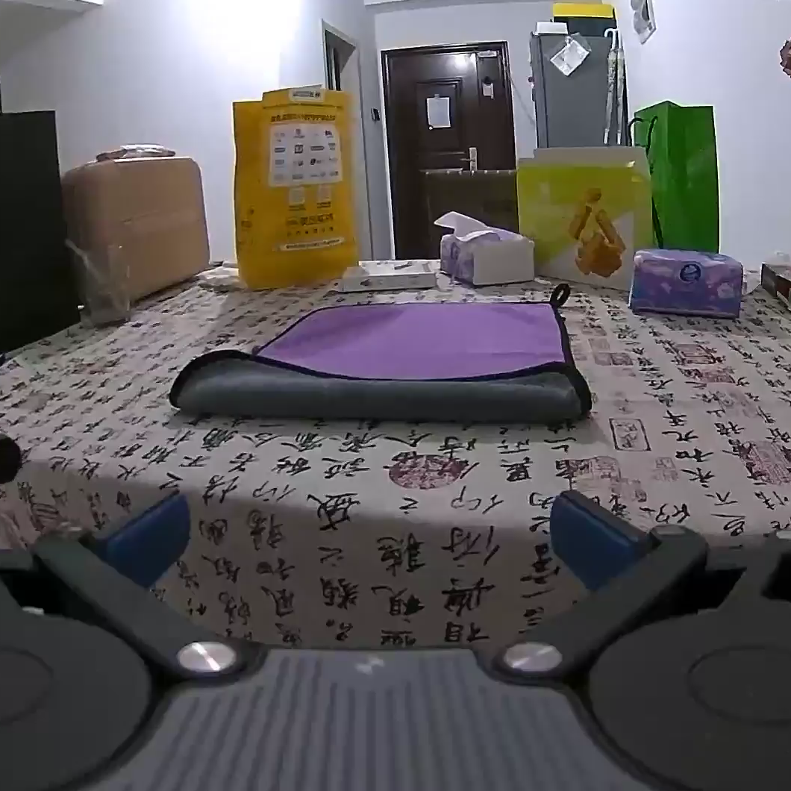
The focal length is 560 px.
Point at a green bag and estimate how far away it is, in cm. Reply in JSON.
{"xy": [675, 136], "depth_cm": 64.6}
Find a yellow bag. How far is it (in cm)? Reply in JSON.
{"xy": [294, 207], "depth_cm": 80.6}
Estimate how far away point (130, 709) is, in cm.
4.5
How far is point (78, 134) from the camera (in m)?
3.279
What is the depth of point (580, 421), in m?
0.347
